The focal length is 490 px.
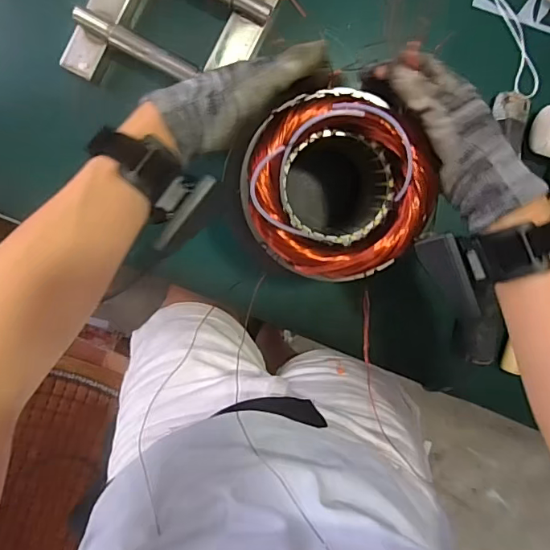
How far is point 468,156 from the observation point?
1.129ft

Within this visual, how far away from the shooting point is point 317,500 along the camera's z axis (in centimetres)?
34.6

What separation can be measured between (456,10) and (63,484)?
889 mm

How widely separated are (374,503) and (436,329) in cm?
27.2

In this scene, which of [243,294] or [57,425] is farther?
[57,425]

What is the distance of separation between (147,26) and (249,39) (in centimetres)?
12.1

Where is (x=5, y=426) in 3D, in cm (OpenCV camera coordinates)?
(-14.5, 8.0, 26.2)

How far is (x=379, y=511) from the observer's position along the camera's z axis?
366mm

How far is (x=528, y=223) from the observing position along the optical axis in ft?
1.098

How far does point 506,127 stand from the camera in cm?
52.1

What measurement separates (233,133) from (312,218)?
8.20 inches

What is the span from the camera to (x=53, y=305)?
282mm

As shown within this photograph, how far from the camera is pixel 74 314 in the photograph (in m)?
0.299

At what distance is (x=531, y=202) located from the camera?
33.2 cm

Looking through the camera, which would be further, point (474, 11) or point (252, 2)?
point (474, 11)

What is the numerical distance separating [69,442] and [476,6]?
2.768ft

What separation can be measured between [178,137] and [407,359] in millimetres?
403

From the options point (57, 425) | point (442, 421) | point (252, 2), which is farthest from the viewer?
point (442, 421)

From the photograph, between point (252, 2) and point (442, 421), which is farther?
point (442, 421)

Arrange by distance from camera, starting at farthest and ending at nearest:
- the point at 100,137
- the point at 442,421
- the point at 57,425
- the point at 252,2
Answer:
the point at 442,421 → the point at 57,425 → the point at 252,2 → the point at 100,137

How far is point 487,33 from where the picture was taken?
1.732 ft

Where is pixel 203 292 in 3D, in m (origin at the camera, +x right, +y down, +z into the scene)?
(-0.089, 0.019, 0.598)

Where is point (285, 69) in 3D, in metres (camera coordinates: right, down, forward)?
(0.007, -0.145, 0.332)
